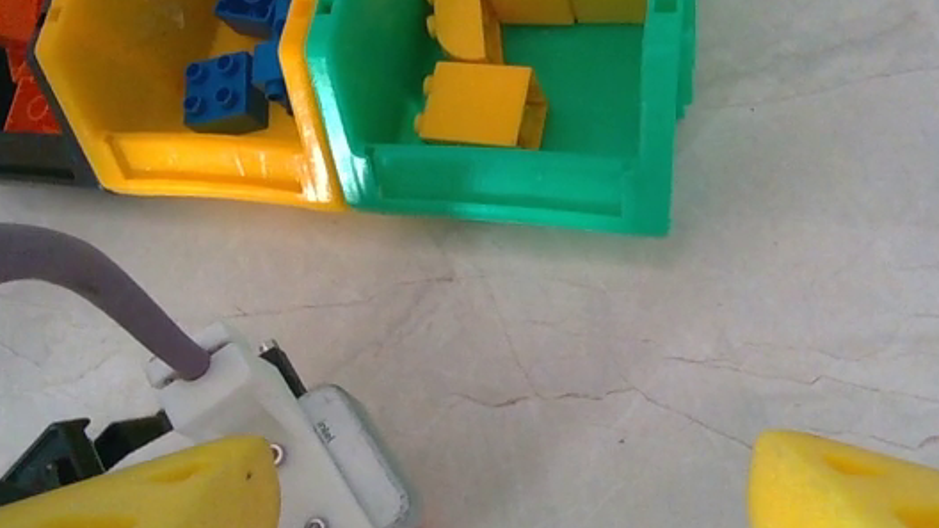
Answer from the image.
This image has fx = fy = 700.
Operator: How far are the fingers' ends from the green plastic bin at (507,196) in centimeters?
Robot: 15.5 cm.
